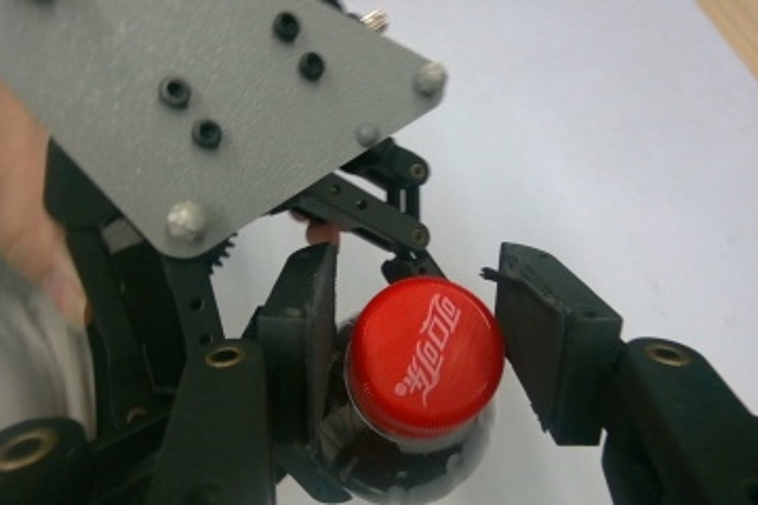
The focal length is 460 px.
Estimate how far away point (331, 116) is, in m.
0.070
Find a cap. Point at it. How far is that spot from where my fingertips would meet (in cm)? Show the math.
Where the fingertips would meet: pixel (412, 278), depth: about 11.2 cm
Cap: pixel (426, 356), depth: about 10.3 cm
Forward = object depth - fingertip depth = 10.3 - 11.2 = -0.9 cm
Right of the fingertips: about 0.2 cm
Down from the fingertips: about 1.7 cm
Distance = sqrt(forward^2 + right^2 + down^2) = sqrt((-0.9)^2 + 0.2^2 + 1.7^2) = 1.9 cm
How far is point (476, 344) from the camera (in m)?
0.105
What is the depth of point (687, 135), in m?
0.371
